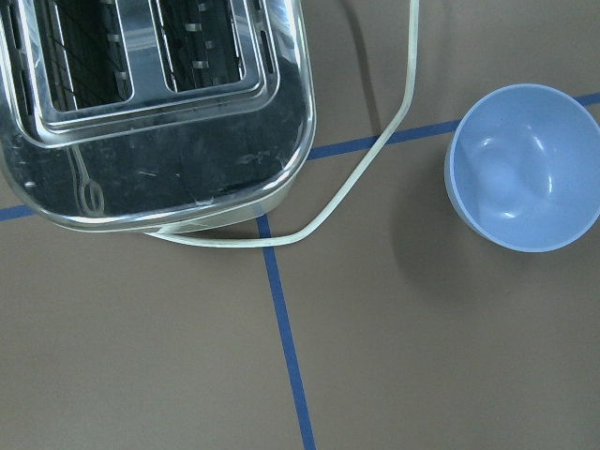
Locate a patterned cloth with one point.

I can't spot any patterned cloth.

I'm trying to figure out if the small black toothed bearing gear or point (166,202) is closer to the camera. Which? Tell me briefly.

I can't spot any small black toothed bearing gear.

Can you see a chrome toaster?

Yes

